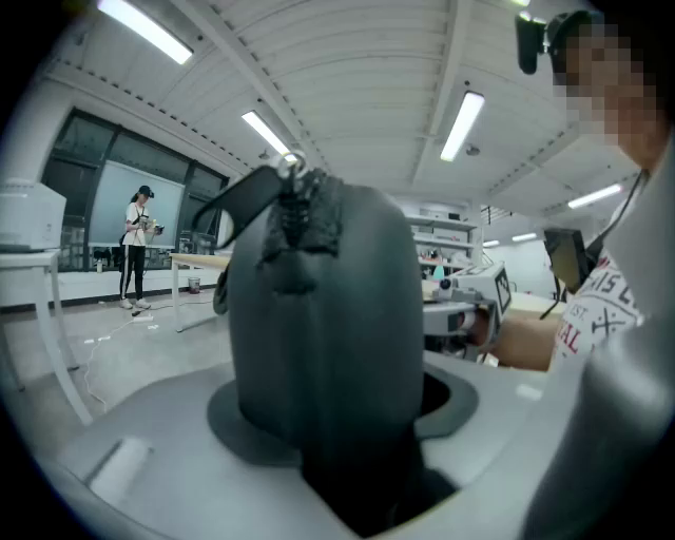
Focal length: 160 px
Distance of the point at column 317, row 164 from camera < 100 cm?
No.
